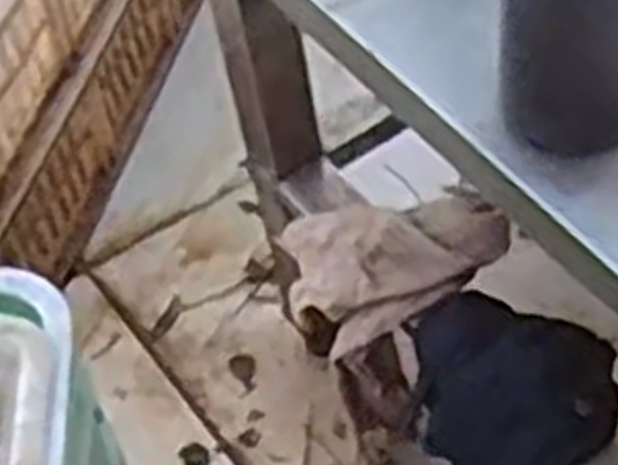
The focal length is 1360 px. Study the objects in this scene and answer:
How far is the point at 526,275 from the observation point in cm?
102.0

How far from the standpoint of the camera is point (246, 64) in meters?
0.830

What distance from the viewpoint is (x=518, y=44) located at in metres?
0.546

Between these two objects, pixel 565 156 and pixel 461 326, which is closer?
pixel 565 156

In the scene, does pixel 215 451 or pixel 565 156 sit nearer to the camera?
pixel 565 156

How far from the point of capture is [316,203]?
34.35 inches

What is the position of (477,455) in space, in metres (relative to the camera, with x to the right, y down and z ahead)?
(0.094, 0.125, 0.751)

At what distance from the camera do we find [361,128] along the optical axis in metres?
0.887

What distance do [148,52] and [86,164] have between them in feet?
0.488

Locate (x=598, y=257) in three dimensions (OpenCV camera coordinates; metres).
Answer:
(0.112, 0.009, 0.521)

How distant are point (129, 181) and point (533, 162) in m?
0.675

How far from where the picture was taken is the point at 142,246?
113.1 cm

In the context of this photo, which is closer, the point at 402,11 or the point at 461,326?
the point at 402,11

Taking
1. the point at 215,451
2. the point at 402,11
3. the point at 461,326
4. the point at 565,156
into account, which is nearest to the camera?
the point at 565,156

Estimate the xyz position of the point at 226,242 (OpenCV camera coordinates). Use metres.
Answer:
(-0.066, 0.009, 1.115)

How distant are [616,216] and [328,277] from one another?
30.5 cm

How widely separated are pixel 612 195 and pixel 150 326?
602 mm

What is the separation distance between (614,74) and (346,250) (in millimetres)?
304

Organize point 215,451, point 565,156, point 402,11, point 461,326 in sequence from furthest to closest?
point 215,451 > point 461,326 > point 402,11 > point 565,156

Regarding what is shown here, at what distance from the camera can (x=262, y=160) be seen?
874mm

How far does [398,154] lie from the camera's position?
1249 mm

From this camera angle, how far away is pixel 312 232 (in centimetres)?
85.1

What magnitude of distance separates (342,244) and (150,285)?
0.322m
